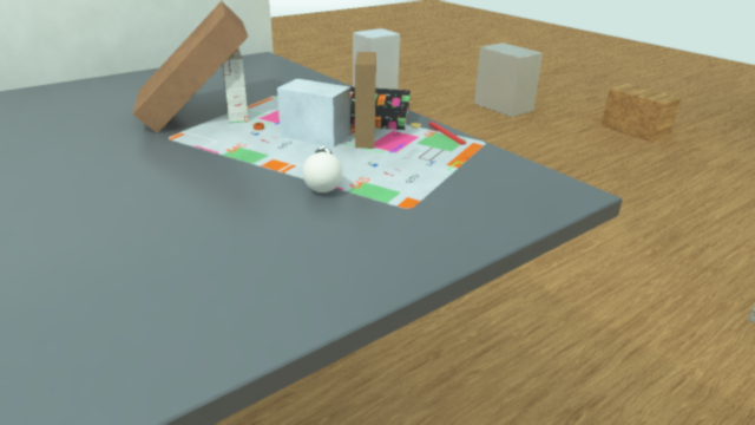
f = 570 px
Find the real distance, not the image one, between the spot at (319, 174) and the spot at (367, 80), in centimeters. About 19.4 centimeters.
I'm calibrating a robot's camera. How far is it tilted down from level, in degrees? About 29 deg.
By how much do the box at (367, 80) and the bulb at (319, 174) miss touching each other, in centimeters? About 9.3 centimeters.
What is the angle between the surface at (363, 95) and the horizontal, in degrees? About 90 deg.
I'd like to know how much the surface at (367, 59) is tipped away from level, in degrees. About 1 deg.
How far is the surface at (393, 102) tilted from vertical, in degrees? About 70 deg.
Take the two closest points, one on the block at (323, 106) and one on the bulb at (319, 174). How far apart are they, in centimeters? About 9.0 centimeters.
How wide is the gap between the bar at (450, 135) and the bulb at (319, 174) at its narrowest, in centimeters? About 22.7 centimeters.
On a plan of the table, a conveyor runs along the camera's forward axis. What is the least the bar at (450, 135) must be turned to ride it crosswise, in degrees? About 63 deg.
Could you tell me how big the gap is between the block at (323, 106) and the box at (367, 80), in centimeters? About 0.9 centimeters.
